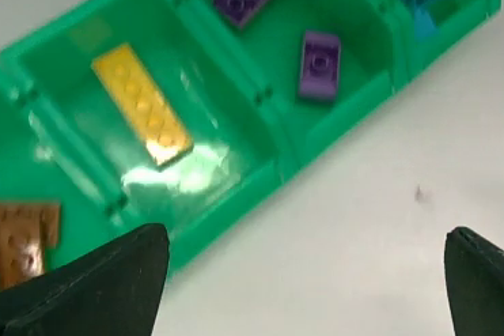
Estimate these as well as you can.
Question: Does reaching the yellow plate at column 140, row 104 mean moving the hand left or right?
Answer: To bring the tool in line with the yellow plate at column 140, row 104, nudge it left.

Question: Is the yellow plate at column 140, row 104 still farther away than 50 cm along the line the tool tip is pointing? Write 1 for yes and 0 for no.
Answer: 0

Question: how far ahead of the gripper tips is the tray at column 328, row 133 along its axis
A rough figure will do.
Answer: To be level with the tray at column 328, row 133, the gripper must still advance 21 cm.

